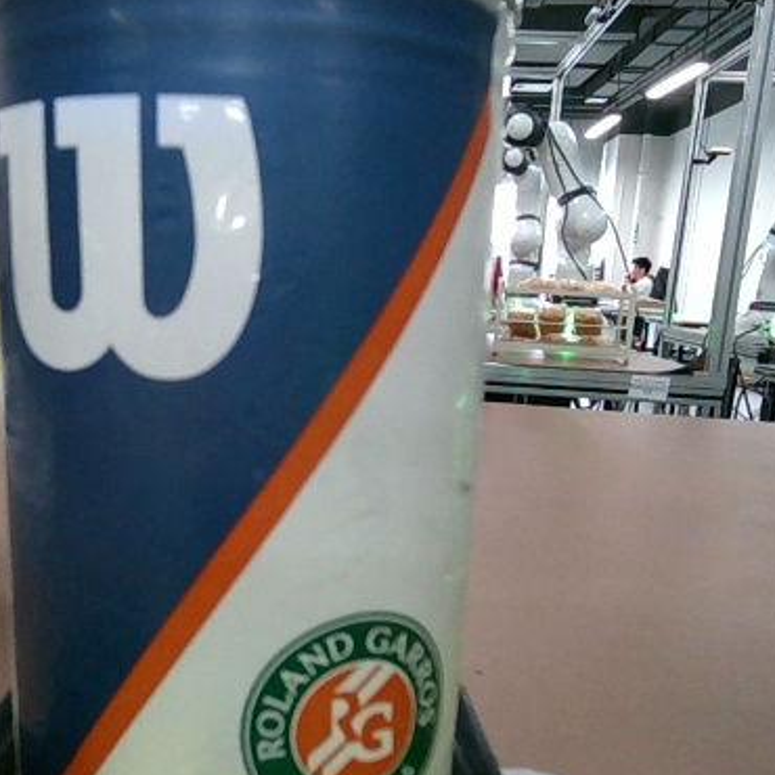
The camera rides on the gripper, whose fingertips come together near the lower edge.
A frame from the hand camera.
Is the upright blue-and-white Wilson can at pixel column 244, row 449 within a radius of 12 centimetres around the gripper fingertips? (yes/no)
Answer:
Yes.
